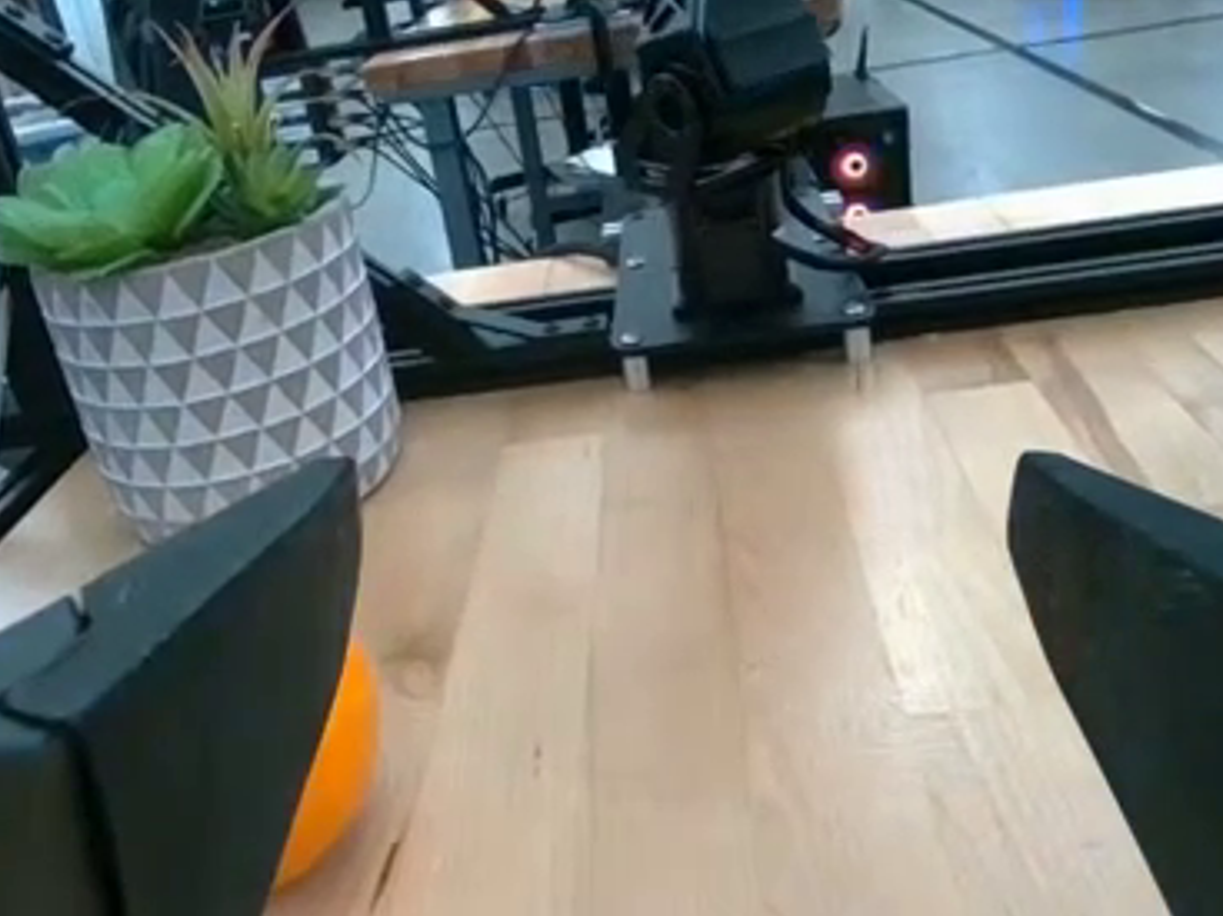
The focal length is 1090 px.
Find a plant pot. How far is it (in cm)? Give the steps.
Location: (221, 354)
Endpoints: (80, 413), (381, 339)
Size in pixels = √((381 − 80)² + (413 − 339)²) = 310 px
Physical size ≈ 12.1 cm
Distance = focal length × physical size ÷ size in pixels = 1090 × 12.1 ÷ 310 = 42.5 cm
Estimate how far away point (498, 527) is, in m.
0.431
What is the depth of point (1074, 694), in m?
0.096
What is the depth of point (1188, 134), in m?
3.195
